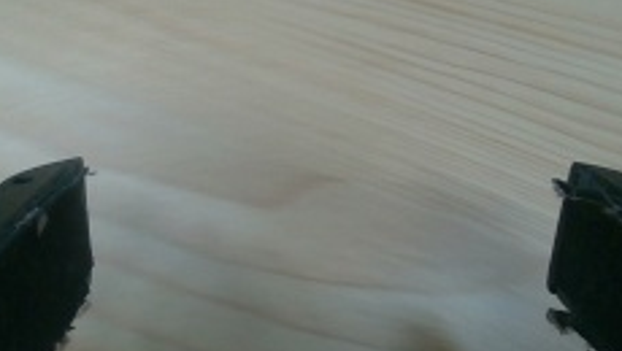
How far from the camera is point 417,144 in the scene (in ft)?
0.483

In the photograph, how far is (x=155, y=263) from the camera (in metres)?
0.124

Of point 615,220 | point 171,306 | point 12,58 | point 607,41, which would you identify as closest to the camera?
point 615,220

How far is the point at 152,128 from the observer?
0.458 feet

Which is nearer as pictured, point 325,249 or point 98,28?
point 325,249

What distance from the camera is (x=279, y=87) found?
150mm

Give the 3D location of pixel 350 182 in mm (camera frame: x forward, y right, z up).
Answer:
(140, 9, -2)

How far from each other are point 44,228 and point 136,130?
0.065 m

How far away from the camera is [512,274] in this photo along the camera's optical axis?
13.4 cm

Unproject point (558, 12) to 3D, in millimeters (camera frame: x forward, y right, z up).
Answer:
(176, 71, 48)

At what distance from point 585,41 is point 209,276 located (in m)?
0.124

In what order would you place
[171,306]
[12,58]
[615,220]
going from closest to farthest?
[615,220], [171,306], [12,58]

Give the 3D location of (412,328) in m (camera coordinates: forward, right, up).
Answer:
(0.125, 0.021, -0.032)

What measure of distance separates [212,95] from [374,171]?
0.146 feet

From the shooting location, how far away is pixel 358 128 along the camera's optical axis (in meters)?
0.147

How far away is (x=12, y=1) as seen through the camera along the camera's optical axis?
0.153 meters

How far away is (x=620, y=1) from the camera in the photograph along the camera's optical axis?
0.181 metres

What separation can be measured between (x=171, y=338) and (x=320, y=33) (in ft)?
0.294

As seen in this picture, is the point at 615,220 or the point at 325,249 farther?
the point at 325,249

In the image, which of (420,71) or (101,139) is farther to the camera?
(420,71)

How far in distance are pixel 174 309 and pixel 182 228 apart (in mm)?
18

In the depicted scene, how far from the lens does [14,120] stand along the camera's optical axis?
0.135 m

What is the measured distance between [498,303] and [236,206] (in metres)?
0.061
